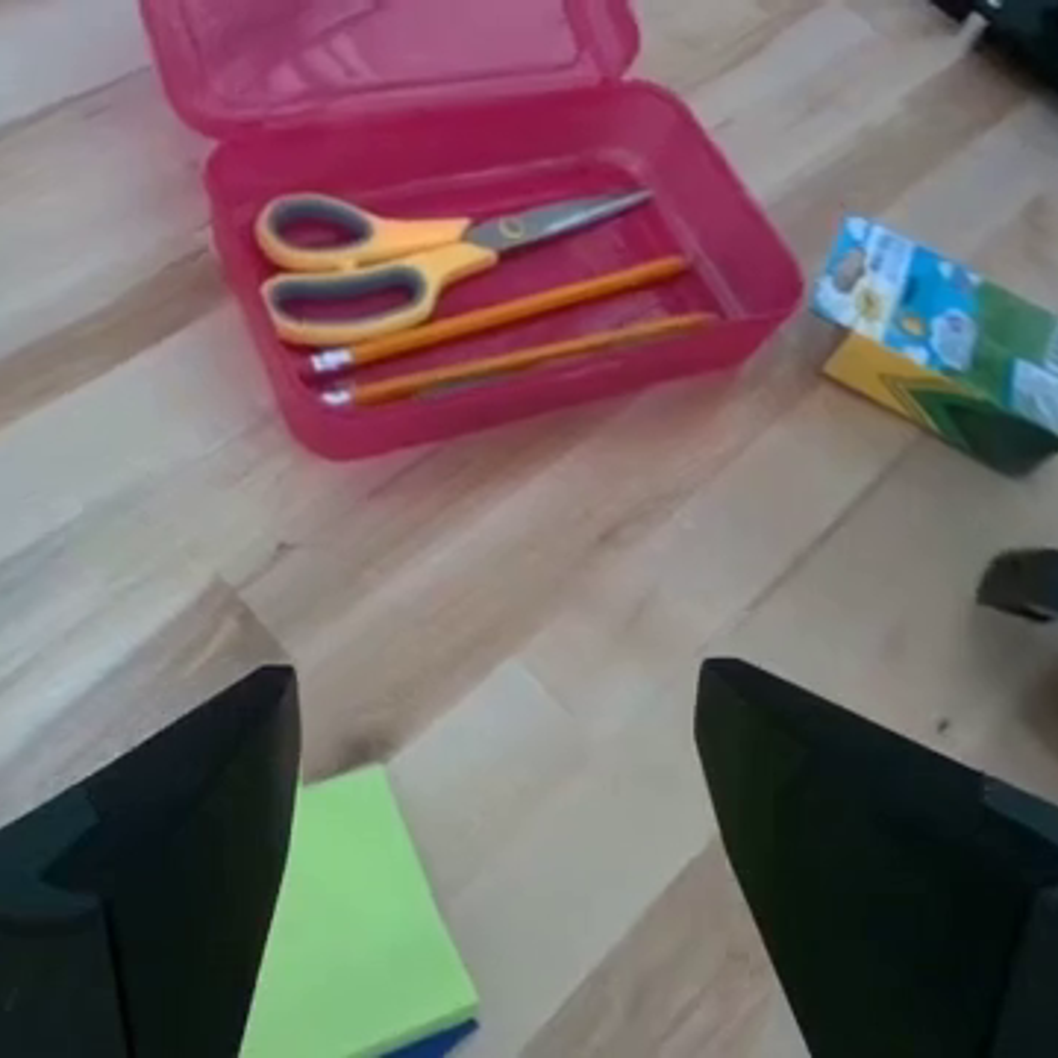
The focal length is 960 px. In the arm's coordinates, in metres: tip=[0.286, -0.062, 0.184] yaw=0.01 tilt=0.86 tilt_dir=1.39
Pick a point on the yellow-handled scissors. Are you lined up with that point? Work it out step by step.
Yellow-handled scissors: at (412, 260)
Going straight down, the gripper lands at: (310, 908)
Gap right in the picture ≈ 0.031 m
Gap up in the picture ≈ 0.252 m
Picture right, in the arm's axes = (cos(yaw), sin(yaw)) = (cos(0.01), sin(0.01)) = (1.000, 0.010)
Picture up, in the arm's axes = (-sin(yaw), cos(yaw)) = (-0.010, 1.000)
Move = gap right × picture right + gap up × picture up = 0.031 × (1.000, 0.010) + 0.252 × (-0.010, 1.000) = (0.028, 0.252) m
Goal = tip + move = (0.286, -0.062) + (0.028, 0.252) = (0.314, 0.190) m
Length of the move = √(0.028² + 0.252²) = 0.254 m
Lined up (within 0.02 m)? 0.254 ≥ 0.02, so no
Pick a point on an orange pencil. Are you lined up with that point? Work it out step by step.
Orange pencil: at (412, 383)
Going straight down, the gripper lands at: (310, 908)
Gap right in the picture ≈ 0.032 m
Gap up in the picture ≈ 0.193 m
Picture right, in the arm's axes = (cos(yaw), sin(yaw)) = (cos(0.01), sin(0.01)) = (1.000, 0.010)
Picture up, in the arm's axes = (-sin(yaw), cos(yaw)) = (-0.010, 1.000)
Move = gap right × picture right + gap up × picture up = 0.032 × (1.000, 0.010) + 0.193 × (-0.010, 1.000) = (0.030, 0.193) m
Goal = tip + move = (0.286, -0.062) + (0.030, 0.193) = (0.316, 0.131) m
Length of the move = √(0.030² + 0.193²) = 0.195 m
Lined up (within 0.02 m)? 0.195 ≥ 0.02, so no
